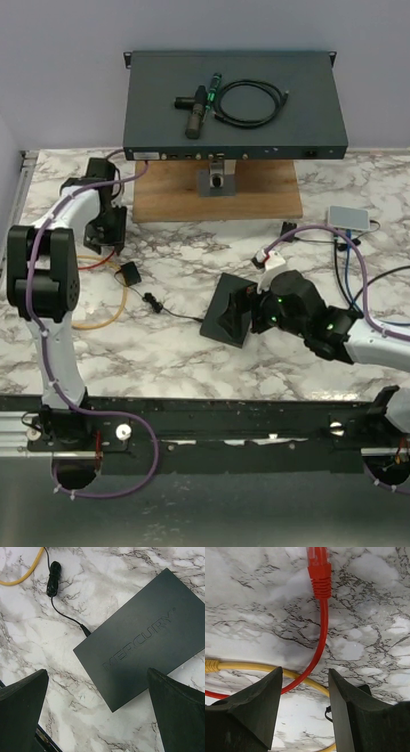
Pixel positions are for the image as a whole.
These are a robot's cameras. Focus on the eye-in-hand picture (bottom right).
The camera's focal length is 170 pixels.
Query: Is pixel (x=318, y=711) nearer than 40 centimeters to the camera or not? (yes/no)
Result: yes
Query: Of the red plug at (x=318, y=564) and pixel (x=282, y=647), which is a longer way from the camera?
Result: pixel (x=282, y=647)
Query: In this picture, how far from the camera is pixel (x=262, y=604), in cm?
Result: 13.2 centimeters
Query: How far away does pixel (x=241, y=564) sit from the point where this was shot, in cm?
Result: 11.7 centimeters
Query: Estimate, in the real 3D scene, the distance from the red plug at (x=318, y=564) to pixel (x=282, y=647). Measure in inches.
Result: 3.1 inches
